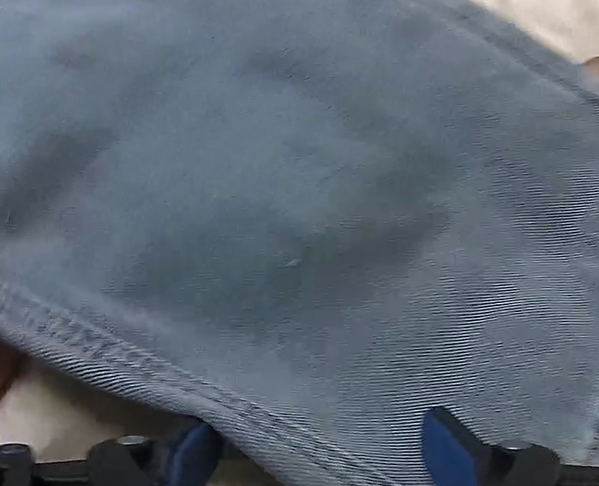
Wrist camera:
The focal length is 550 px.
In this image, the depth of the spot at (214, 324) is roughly 17.0 cm.
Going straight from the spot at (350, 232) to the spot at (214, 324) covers 5.3 cm.
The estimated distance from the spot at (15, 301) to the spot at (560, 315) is 18.5 cm.
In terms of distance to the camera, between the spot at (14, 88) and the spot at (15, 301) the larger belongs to the spot at (14, 88).
